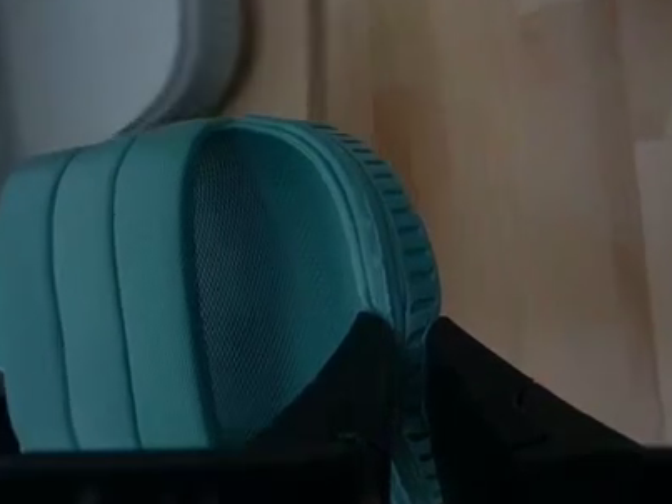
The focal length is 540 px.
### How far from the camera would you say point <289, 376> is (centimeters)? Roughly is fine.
13 cm

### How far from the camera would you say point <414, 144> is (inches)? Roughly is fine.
13 in

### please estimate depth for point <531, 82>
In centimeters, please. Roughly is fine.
28 cm

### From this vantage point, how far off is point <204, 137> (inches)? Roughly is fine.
5 in

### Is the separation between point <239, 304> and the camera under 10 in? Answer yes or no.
yes

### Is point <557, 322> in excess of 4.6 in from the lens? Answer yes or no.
yes

